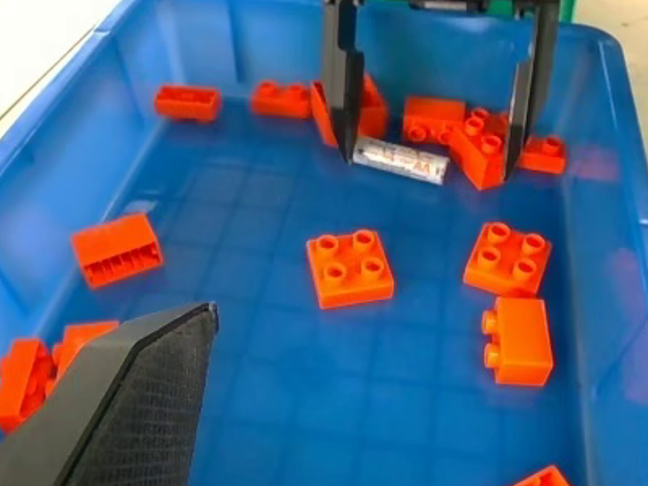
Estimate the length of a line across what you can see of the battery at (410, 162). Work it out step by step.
Physical span ≈ 4.3 cm
Edges: (356, 148), (444, 171)
Apparent span = √((444 − 356)² + (171 − 148)²) = 91 px
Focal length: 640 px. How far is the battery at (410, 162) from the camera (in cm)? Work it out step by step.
Distance = focal length × physical span ÷ apparent span = 640 × 4.3 ÷ 91 = 30.2 cm
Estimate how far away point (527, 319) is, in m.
0.237
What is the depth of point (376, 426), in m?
0.222
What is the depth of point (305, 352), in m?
0.239
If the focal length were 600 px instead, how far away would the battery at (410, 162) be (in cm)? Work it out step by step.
Distance = focal length × physical span ÷ apparent span = 600 × 4.3 ÷ 91 = 28.4 cm
